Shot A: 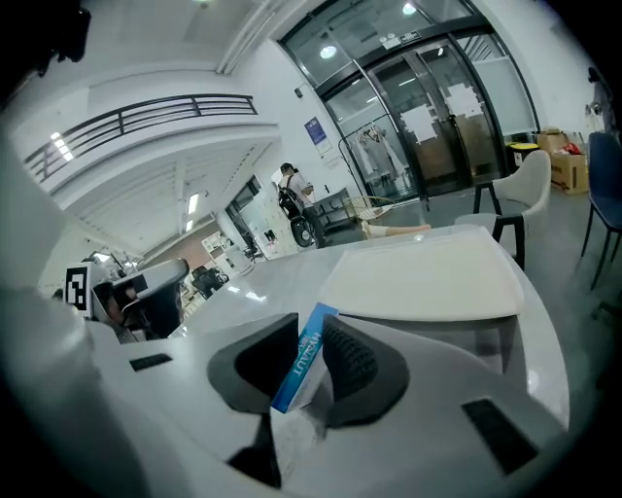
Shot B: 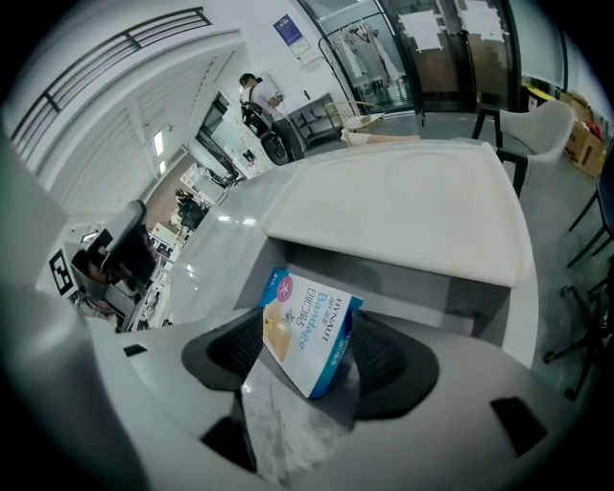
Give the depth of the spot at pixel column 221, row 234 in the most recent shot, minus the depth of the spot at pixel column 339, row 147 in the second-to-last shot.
-1.71 metres
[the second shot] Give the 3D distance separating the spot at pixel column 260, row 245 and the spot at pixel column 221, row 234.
around 0.37 metres
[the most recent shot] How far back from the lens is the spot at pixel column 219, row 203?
around 0.74 metres
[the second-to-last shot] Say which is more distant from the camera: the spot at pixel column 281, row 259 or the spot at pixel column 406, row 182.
the spot at pixel column 406, row 182
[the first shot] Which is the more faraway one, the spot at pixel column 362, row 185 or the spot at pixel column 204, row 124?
the spot at pixel column 362, row 185
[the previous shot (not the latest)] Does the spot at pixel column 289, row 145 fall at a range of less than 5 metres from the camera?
yep
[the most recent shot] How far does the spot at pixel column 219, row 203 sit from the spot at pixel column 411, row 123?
around 2.41 metres
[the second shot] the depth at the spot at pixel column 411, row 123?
around 1.39 metres
